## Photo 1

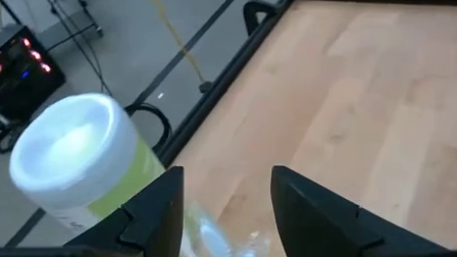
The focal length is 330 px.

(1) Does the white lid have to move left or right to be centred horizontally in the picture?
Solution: right
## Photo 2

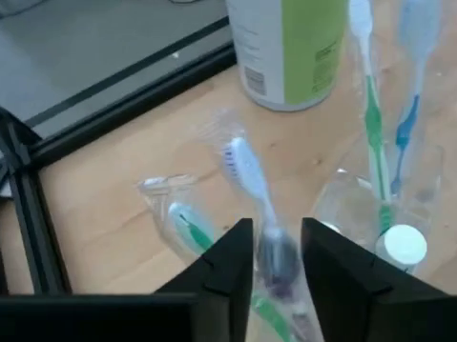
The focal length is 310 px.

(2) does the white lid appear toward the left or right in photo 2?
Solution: right
